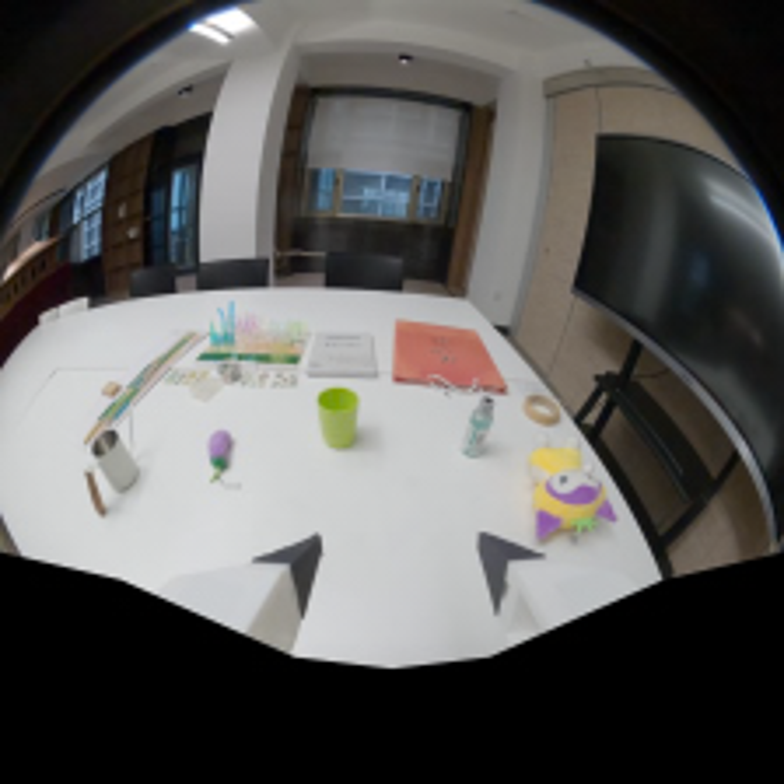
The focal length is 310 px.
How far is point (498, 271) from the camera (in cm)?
267.5
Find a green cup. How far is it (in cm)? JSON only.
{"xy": [337, 418], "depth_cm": 48.6}
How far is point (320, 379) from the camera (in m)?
0.711
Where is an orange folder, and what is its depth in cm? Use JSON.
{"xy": [446, 355], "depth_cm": 85.9}
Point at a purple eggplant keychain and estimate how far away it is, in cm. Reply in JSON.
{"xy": [222, 453], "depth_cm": 45.3}
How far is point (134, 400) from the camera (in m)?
0.544
